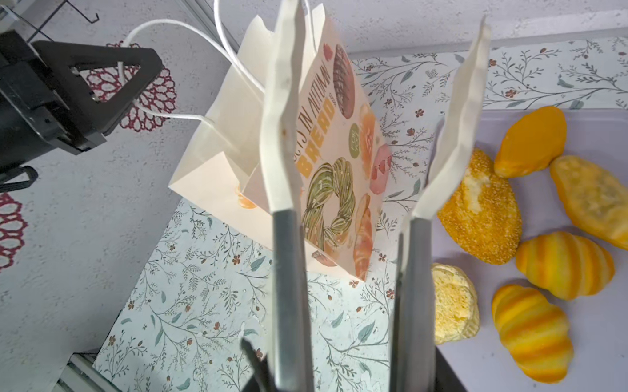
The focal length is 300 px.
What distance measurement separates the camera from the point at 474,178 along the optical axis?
0.35 meters

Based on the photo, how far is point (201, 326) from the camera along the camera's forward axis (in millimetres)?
544

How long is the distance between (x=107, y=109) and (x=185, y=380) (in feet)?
1.38

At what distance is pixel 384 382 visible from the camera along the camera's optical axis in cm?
36.6

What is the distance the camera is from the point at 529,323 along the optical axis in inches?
10.85

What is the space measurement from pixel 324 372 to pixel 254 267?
0.21 metres

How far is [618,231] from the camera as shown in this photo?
278 millimetres

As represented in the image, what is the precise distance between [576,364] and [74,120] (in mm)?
504

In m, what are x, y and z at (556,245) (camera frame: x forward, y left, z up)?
(0.290, -0.263, -0.050)

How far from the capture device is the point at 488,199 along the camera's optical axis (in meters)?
0.34

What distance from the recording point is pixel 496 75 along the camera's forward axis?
46.7 centimetres

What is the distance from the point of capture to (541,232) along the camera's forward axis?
340 millimetres

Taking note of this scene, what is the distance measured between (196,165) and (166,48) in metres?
0.60

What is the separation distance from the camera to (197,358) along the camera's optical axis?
0.52m

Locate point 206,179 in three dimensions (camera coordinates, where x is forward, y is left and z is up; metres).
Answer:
(0.269, 0.089, 0.013)

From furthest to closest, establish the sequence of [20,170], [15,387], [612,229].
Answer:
[15,387] > [612,229] > [20,170]

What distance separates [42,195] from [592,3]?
0.98 metres

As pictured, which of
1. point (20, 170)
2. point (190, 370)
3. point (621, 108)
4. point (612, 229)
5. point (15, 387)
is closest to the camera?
point (20, 170)

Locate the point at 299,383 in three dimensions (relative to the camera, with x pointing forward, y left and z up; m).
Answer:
(0.073, 0.003, -0.042)

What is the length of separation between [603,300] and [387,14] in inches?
22.20

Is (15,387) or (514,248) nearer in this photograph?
(514,248)

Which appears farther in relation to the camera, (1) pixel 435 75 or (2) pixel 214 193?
(1) pixel 435 75

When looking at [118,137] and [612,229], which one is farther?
[118,137]
